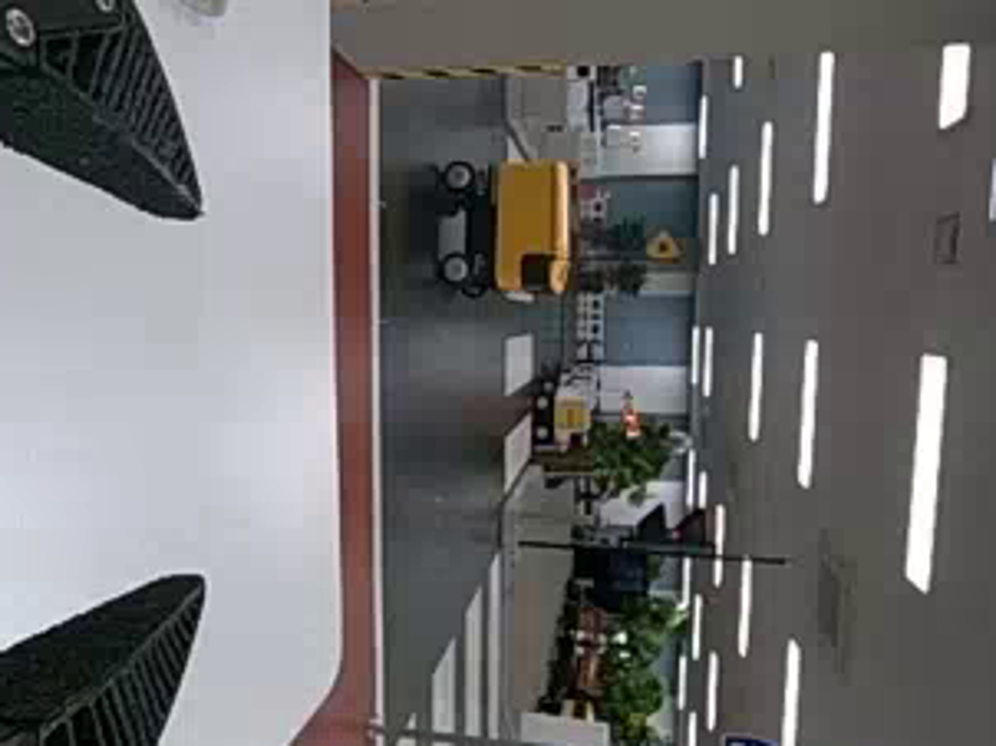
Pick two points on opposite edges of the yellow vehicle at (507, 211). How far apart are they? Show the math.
Physical span ≈ 73.5 cm
Edge pixels: (507, 163), (507, 292)
Apparent span = 292 − 163 = 129 px
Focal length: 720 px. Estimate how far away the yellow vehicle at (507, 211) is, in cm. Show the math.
Distance from the camera = focal length × physical span / apparent span = 720 × 73.5 / 129 = 410.2 cm
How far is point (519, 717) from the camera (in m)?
7.48
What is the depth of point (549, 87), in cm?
659.7
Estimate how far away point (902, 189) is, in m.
4.30
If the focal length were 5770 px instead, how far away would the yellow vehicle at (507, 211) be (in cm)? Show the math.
Distance from the camera = focal length × physical span / apparent span = 5770 × 73.5 / 129 = 3287.6 cm
